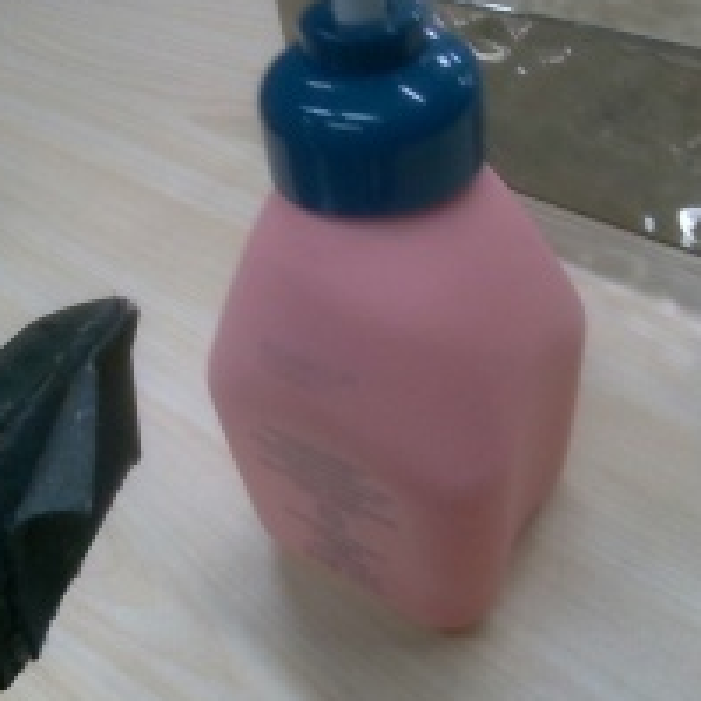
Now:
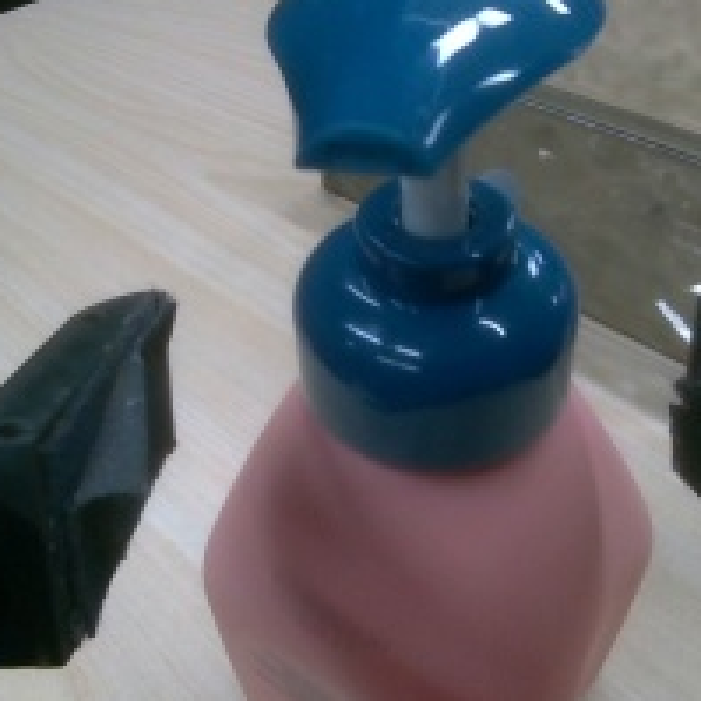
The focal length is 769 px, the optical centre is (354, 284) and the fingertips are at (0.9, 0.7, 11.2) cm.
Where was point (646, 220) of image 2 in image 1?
[592, 109]
